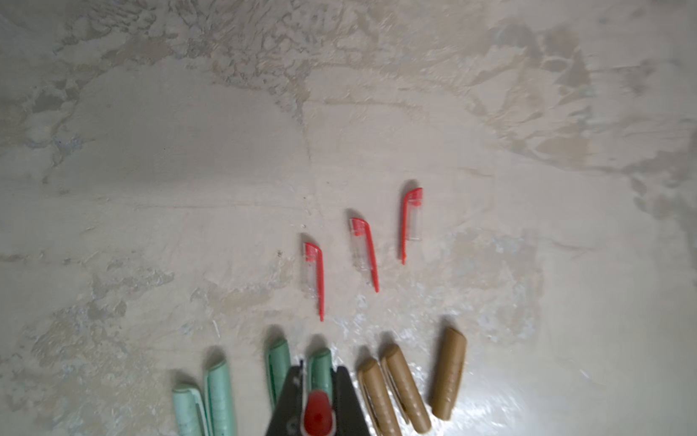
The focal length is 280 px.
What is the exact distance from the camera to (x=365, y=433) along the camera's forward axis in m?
0.065

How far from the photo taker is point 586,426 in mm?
235

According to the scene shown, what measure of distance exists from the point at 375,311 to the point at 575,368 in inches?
6.37

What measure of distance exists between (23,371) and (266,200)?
19.1 cm

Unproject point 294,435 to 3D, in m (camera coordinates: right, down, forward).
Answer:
(-0.013, 0.047, 0.064)

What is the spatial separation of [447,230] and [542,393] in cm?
13.7

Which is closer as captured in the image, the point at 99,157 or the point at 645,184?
the point at 99,157

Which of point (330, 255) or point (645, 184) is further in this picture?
point (645, 184)

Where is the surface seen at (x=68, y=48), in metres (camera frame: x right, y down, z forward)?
(-0.190, -0.107, 0.174)

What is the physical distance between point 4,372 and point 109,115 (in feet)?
0.569

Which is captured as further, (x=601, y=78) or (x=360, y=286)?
(x=601, y=78)

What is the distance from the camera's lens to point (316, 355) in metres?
0.192

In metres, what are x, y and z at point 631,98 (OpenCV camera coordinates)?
(0.220, -0.087, 0.249)

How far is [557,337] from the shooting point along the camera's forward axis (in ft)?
0.763

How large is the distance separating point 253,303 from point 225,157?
0.097 metres

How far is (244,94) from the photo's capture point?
19.4 cm

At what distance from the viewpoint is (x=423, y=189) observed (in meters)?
0.216

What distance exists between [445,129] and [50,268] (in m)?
0.289

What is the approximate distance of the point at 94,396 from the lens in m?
0.172

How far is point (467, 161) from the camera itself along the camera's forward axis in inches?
8.77

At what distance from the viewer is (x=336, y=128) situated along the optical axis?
0.674ft
